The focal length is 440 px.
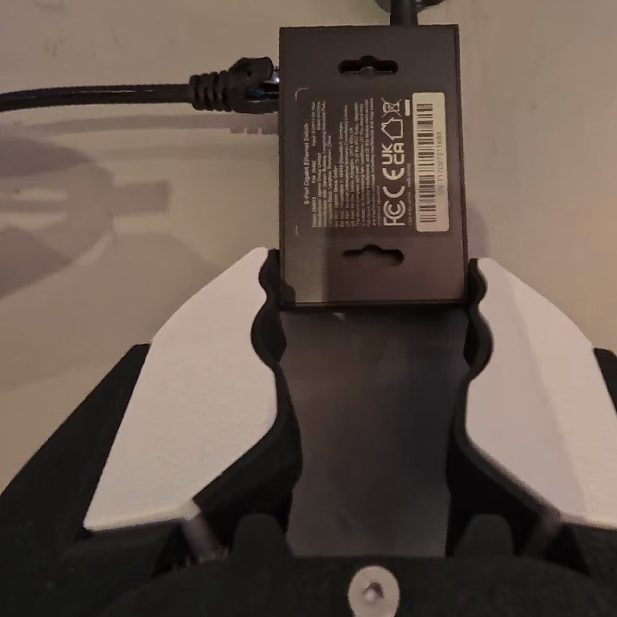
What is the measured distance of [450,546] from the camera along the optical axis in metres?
0.135

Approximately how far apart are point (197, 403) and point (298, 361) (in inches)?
3.03

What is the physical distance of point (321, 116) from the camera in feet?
0.406

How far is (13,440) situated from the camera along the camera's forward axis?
7.22 inches

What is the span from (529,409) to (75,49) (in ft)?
0.721

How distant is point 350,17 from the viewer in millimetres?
163

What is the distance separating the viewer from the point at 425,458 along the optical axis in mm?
141

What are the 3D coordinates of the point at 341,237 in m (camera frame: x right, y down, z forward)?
(0.011, -0.020, 0.121)

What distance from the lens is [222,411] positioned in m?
0.079

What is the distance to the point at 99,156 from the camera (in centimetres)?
18.7

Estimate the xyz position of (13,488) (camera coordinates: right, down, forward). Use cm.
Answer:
(-4.0, 2.5, 7.1)

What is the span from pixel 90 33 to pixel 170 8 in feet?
0.117

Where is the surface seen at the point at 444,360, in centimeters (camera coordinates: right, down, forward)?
(4.7, 1.8, 14.2)

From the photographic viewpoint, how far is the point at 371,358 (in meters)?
0.149

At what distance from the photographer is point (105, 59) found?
0.191m
